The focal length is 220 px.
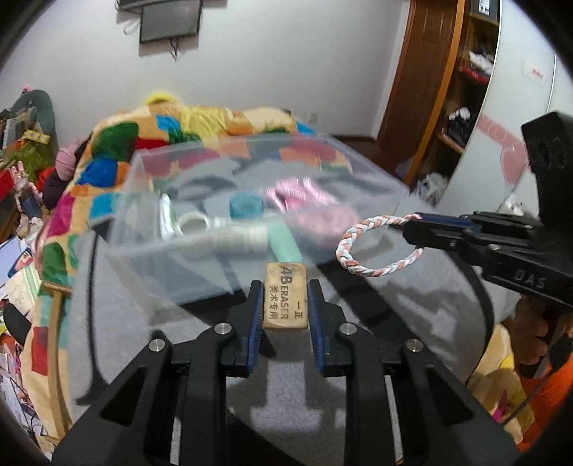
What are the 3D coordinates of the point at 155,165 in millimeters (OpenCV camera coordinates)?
(-151, -77, 215)

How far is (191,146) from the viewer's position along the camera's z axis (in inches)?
8.81

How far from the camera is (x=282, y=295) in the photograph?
11.4 cm

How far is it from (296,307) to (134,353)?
0.436ft

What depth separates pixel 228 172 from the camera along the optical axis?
0.268m

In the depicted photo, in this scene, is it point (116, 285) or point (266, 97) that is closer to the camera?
point (116, 285)

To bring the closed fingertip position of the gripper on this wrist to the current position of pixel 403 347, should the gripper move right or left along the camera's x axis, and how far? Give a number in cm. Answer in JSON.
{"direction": "right", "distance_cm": 4.2}

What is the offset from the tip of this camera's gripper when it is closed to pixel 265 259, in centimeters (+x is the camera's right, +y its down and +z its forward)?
(-1.6, -1.4, 3.7)

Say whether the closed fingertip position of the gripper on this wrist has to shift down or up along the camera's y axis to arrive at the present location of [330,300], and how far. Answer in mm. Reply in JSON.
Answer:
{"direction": "down", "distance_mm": 25}

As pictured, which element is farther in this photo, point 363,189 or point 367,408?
point 363,189

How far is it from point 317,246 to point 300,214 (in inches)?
1.90

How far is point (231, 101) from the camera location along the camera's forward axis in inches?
57.04

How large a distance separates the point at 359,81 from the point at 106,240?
2.351 m

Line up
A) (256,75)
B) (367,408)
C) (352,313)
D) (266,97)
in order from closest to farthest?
(367,408) < (352,313) < (256,75) < (266,97)

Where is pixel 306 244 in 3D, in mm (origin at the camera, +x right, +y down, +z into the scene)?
(16, 10, 178)

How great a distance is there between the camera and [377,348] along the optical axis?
0.066 metres

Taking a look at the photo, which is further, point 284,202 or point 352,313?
point 284,202

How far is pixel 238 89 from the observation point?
1.400 meters

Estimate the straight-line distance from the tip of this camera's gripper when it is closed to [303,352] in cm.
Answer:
5.8

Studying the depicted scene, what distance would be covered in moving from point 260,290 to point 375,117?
105.76 inches

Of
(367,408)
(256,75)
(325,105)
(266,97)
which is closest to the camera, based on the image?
(367,408)

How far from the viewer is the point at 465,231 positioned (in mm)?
111

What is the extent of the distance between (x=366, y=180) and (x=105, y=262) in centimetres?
31.0

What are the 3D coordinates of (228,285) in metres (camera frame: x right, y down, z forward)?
(-0.047, 0.043, 0.171)

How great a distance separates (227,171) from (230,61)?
4.978 feet

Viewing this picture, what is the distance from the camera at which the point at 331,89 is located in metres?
1.712

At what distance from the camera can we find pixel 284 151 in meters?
0.282
